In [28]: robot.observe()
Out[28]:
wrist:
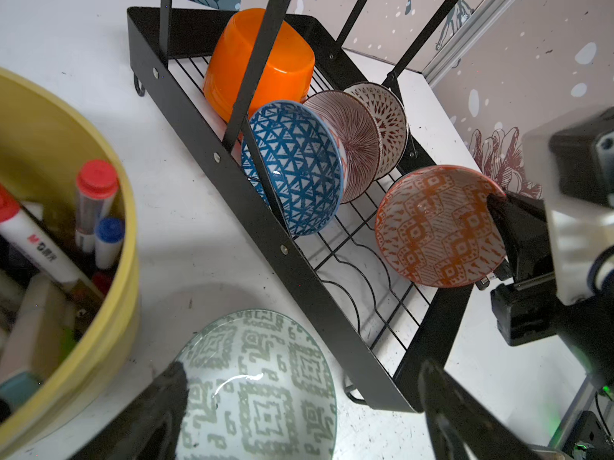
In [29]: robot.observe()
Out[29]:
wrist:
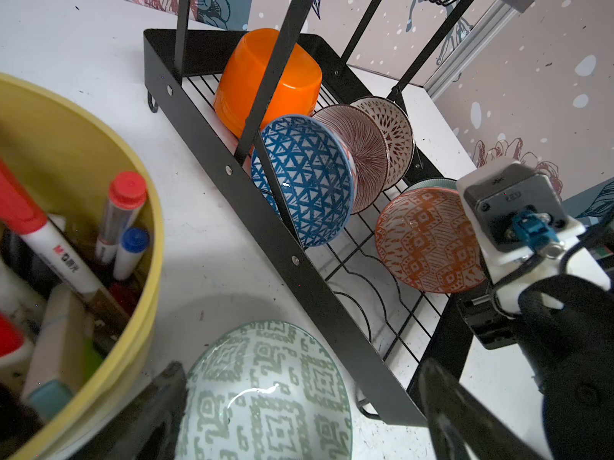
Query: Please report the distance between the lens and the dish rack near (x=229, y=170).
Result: Around 225mm.
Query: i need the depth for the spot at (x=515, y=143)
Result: Around 630mm.
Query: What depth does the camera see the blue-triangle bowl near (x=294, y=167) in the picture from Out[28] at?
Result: Around 284mm.
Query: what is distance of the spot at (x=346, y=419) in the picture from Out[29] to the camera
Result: Around 183mm.
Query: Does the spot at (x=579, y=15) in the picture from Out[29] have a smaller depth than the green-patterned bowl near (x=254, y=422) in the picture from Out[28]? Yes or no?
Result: No.
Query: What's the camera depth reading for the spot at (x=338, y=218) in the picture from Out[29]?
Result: Around 231mm.
